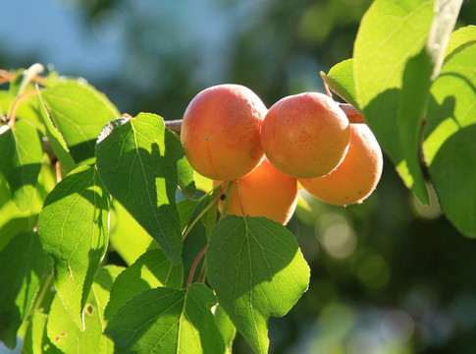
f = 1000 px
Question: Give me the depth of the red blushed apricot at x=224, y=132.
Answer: 434 mm

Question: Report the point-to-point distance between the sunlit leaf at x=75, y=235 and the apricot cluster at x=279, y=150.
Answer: 99 mm

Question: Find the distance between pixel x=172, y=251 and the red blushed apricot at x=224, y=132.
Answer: 58 mm

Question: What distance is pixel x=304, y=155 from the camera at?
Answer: 427 mm

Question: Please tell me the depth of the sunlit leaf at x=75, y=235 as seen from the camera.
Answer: 442 mm

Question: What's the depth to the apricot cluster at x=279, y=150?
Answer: 427 mm

